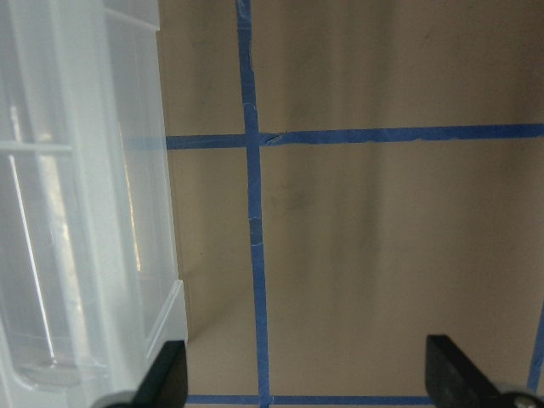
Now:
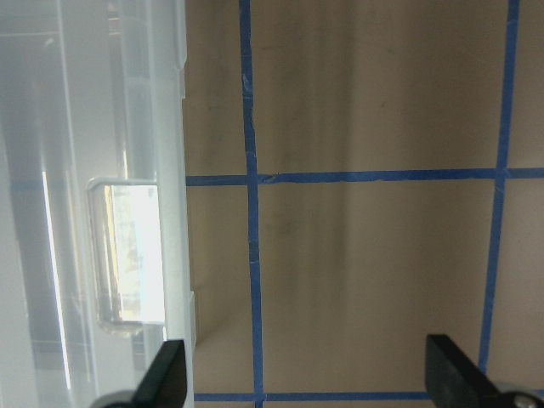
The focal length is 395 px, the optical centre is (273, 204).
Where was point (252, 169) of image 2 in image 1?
[252, 126]
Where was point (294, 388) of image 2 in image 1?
[306, 391]
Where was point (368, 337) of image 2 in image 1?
[397, 334]
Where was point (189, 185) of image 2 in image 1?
[170, 148]
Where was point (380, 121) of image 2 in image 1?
[424, 59]
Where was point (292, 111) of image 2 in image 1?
[305, 46]
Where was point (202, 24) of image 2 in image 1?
out of view
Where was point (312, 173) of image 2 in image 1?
[331, 131]
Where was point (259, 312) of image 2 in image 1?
[264, 304]
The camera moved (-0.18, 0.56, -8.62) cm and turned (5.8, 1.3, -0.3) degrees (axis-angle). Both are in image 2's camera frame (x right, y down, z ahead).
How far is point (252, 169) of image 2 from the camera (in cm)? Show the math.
In image 1: (252, 126)
Lens distortion: small
Without the rotation = (252, 126) rotated by (-5.8, -1.3, 0.3) degrees = (244, 167)
Disparity in x = 244 − 252 = -8 px, too small to triangulate
Estimated depth ≈ 38.1 cm
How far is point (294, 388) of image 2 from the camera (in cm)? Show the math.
In image 1: (306, 391)
Lens distortion: small
Without the rotation = (306, 391) rotated by (-5.8, -1.3, 0.3) degrees = (297, 442)
Disparity in y = 442 − 388 = 54 px
Pixels from centre = 442 − 204 = 238 px
Depth = (focal length × move down − pixels from centre × move ahead) ÷ disparity = (395 × 0.56 − 238 × (-8.62)) ÷ 54 = (221.2 − (-2051.56)) ÷ 54 = 2272.76 ÷ 54 = 42.1 cm
